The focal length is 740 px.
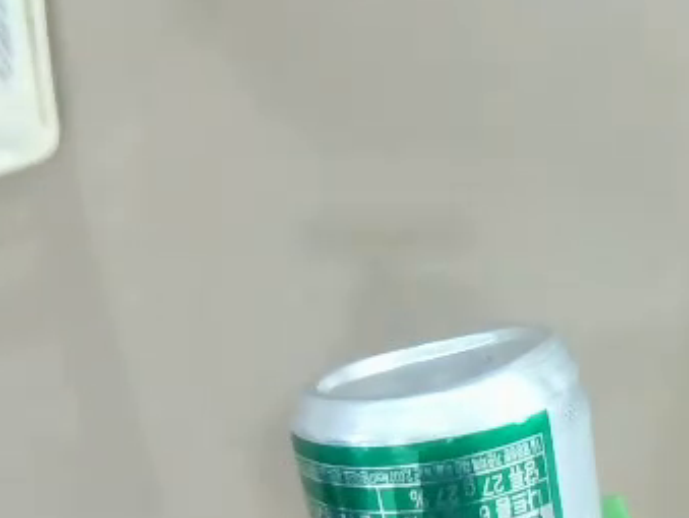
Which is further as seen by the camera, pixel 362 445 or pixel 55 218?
pixel 55 218

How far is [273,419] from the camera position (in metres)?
0.367

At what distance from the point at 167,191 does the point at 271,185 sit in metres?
0.053

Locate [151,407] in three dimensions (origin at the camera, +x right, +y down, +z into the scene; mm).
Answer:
(-99, 73, 360)

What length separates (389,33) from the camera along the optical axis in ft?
1.269

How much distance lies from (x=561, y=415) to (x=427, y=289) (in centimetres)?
27.7

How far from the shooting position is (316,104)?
379 mm

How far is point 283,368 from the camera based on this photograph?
1.212ft

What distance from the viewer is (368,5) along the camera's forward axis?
1.268 feet

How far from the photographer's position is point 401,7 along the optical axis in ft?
1.275

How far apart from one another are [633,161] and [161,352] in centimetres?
28.1

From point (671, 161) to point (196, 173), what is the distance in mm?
270

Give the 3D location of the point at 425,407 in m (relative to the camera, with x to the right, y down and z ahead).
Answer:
(0.012, 0.021, 0.104)

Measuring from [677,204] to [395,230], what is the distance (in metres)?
0.172

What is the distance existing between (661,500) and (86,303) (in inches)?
13.46

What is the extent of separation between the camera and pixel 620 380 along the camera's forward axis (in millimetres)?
391

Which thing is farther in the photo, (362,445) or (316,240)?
(316,240)

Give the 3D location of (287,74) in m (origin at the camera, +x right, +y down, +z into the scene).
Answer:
(-0.031, -0.097, 0.378)

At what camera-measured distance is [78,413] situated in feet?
1.164

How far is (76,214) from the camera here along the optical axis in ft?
1.184

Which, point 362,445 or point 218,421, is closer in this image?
point 362,445
